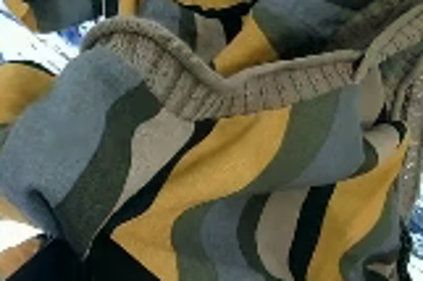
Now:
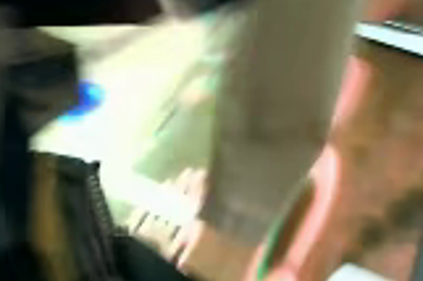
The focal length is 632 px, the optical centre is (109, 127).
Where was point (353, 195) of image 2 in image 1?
out of view
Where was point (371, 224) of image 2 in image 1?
out of view
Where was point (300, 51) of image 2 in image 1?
out of view
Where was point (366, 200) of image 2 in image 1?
out of view
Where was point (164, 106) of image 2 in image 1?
out of view
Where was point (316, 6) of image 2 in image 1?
out of view
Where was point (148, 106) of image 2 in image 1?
out of view
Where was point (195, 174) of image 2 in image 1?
out of view
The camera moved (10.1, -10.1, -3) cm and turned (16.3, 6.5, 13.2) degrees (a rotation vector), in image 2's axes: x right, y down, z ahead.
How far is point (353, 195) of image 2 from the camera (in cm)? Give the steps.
Same point in image 1: out of view, so can't triangulate
Depth ≈ 58.0 cm
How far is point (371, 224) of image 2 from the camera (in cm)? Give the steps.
Same point in image 1: out of view, so can't triangulate
Depth ≈ 55.8 cm
